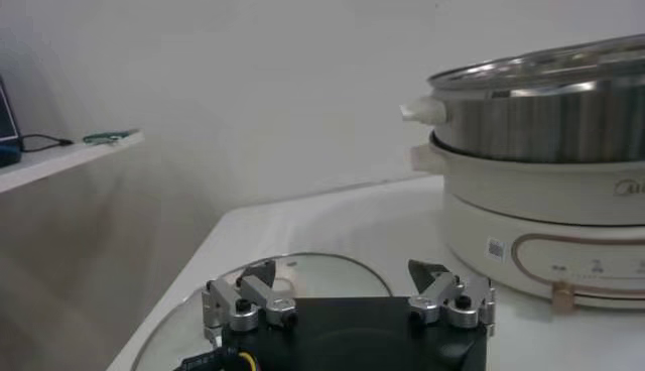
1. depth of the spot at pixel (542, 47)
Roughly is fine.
about 619 mm
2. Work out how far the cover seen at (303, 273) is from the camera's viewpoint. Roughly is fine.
about 445 mm
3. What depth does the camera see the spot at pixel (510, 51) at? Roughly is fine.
about 623 mm
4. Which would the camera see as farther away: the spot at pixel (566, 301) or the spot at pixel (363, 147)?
the spot at pixel (363, 147)
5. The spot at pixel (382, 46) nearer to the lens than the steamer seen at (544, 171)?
no
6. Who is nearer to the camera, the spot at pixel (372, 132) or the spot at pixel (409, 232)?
the spot at pixel (409, 232)
